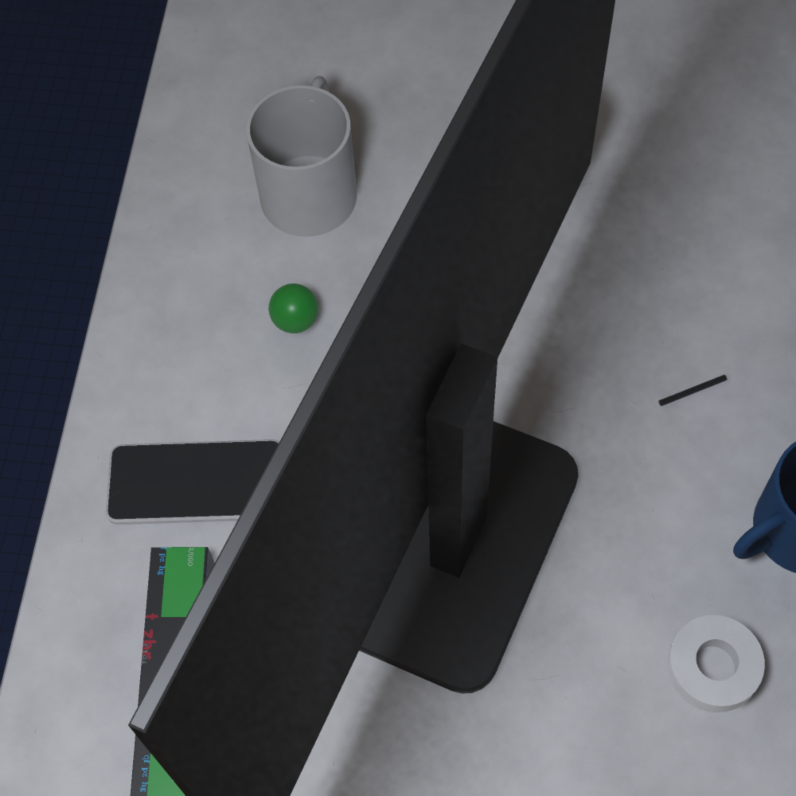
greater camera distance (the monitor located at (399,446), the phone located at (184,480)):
the phone
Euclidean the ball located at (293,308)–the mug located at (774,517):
42.4 cm
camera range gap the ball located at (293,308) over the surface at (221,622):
56.9 cm
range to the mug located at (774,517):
105.7 cm
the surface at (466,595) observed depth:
110.4 cm
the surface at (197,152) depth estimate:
131.4 cm
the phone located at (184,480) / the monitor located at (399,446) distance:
36.1 cm
